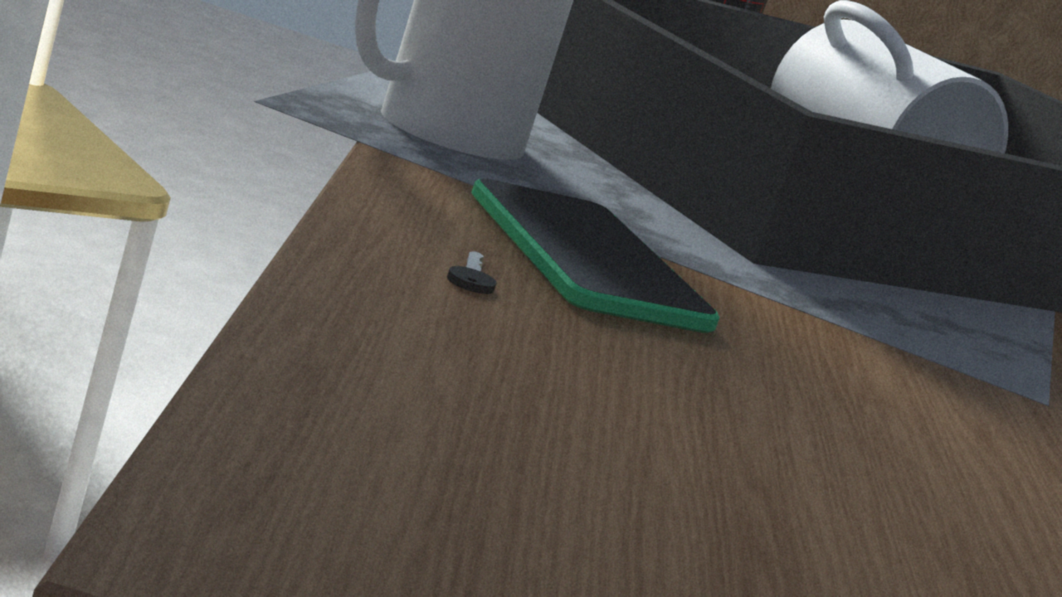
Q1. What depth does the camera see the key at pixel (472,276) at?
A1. 74.0 cm

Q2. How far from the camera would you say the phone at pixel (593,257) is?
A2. 80.2 cm

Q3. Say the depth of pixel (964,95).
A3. 114.1 cm

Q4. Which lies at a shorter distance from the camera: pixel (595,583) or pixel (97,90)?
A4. Pixel (595,583)

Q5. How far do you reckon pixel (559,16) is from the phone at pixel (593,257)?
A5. 18.7 cm

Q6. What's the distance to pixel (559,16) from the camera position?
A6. 94.4 cm

